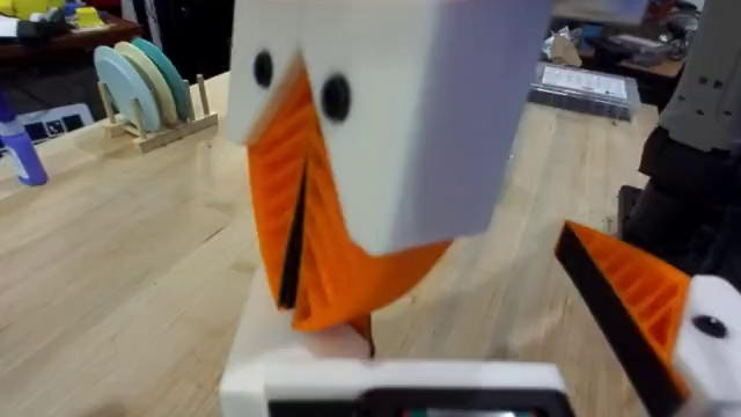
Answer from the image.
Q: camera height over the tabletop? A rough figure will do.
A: around 29 cm
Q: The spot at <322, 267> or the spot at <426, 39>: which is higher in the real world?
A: the spot at <426, 39>
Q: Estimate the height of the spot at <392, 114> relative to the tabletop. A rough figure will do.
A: around 26 cm
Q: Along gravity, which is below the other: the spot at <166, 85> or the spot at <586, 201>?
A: the spot at <586, 201>
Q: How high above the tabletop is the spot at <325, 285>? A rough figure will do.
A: around 21 cm
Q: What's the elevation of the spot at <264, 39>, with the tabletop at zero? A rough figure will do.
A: around 26 cm
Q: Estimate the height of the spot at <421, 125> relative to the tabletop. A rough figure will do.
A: around 26 cm
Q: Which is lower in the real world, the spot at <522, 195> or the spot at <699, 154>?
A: the spot at <522, 195>
